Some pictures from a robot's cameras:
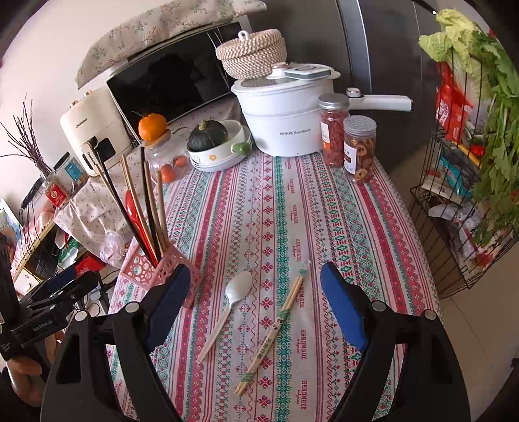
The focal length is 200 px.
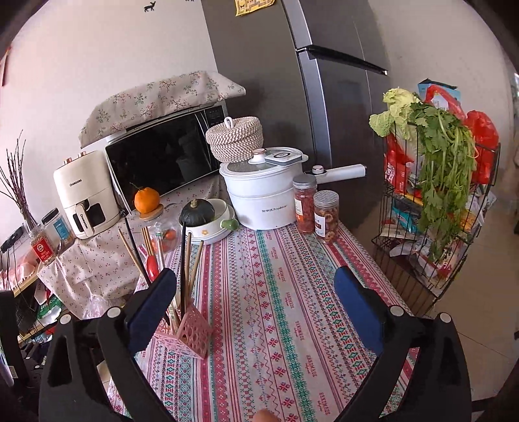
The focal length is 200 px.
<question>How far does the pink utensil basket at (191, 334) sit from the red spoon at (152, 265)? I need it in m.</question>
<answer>about 0.127 metres</answer>
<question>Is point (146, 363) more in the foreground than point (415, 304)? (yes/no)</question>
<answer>yes</answer>
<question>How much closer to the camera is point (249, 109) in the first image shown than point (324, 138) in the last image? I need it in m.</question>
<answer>0.226 metres</answer>
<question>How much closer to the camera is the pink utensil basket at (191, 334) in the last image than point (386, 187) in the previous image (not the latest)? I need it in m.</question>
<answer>0.059 metres</answer>
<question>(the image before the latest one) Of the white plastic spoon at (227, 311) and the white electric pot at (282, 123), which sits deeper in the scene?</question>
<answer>the white electric pot</answer>
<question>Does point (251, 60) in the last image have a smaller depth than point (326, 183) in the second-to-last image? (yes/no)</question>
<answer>no</answer>
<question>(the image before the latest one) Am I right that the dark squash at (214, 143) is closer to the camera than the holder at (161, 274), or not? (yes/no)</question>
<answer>no</answer>
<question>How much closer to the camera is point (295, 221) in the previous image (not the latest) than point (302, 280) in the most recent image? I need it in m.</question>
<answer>0.057 metres</answer>
